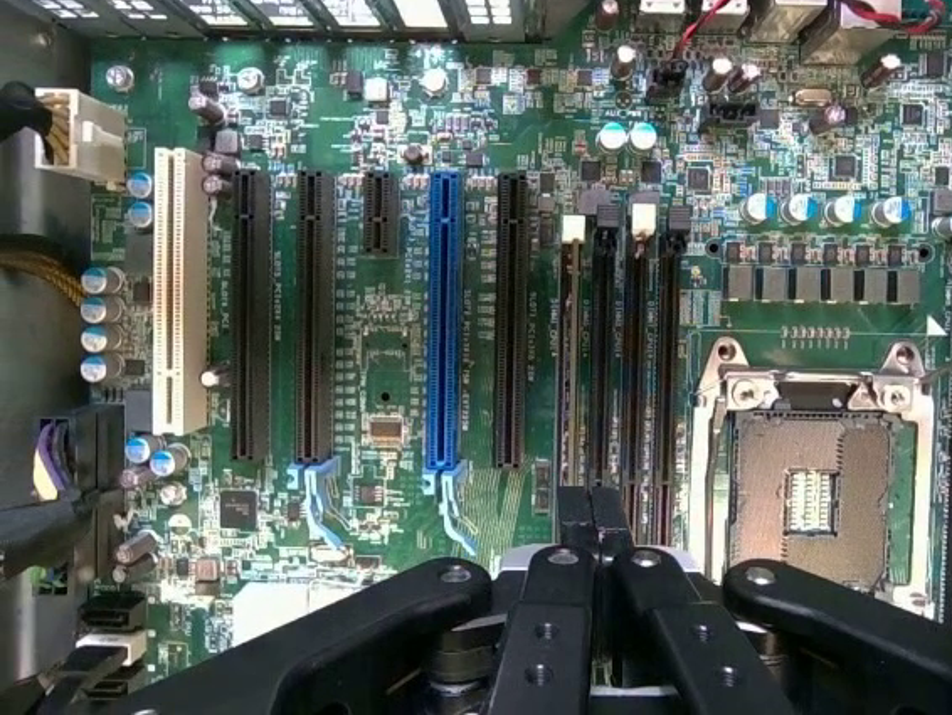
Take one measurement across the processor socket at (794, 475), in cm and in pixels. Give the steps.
Physical size ≈ 7.7 cm
Edge pixels: (689, 474), (931, 478)
Size in pixels = √((931 - 689)² + (478 - 474)²) = 242 px
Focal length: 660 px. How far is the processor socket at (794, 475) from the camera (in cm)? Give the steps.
Distance = focal length × physical size / size in pixels = 660 × 7.7 / 242 = 21.0 cm
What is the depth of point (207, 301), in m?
0.209
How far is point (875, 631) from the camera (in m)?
0.087
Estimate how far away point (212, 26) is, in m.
0.201
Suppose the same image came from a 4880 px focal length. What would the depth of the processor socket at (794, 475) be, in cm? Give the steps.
Distance = focal length × physical size / size in pixels = 4880 × 7.7 / 242 = 155.3 cm
